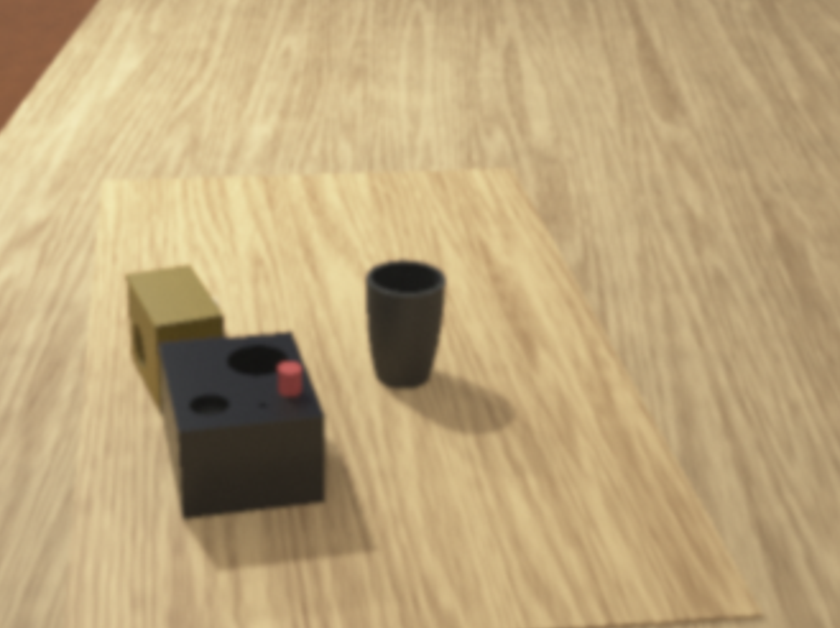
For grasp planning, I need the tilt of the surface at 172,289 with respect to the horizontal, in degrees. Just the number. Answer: 0
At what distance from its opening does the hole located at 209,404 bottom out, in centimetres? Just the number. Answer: 0.8
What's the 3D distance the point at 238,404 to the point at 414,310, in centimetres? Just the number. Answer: 15.9
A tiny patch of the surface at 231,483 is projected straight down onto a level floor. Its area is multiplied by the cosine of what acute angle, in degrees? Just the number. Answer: 90
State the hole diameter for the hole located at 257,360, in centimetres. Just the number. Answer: 3.9
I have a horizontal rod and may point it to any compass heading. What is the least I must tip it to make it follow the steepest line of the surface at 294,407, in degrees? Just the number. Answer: 3
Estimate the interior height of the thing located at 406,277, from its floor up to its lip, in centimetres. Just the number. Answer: 7.4
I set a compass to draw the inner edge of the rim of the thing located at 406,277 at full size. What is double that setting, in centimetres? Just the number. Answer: 4.8
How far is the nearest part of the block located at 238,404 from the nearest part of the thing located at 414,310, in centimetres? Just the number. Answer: 6.3
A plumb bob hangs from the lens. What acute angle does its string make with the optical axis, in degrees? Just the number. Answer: 62
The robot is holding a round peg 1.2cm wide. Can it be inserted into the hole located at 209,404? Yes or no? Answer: Yes
